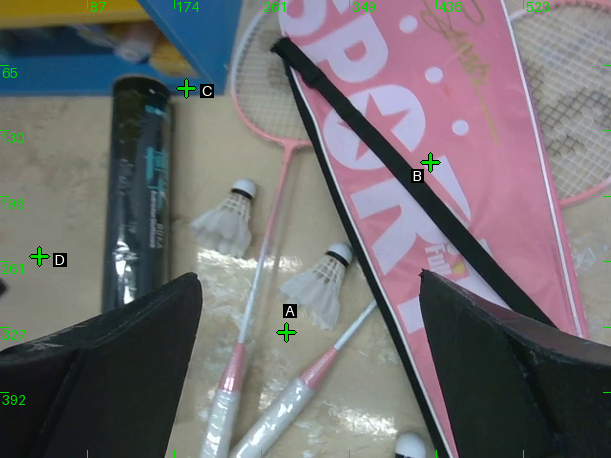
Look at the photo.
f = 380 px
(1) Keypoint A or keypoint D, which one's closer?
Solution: keypoint A
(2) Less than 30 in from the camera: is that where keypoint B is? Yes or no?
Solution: yes
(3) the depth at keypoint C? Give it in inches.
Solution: 18.7
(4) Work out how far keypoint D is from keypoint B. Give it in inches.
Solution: 19.5
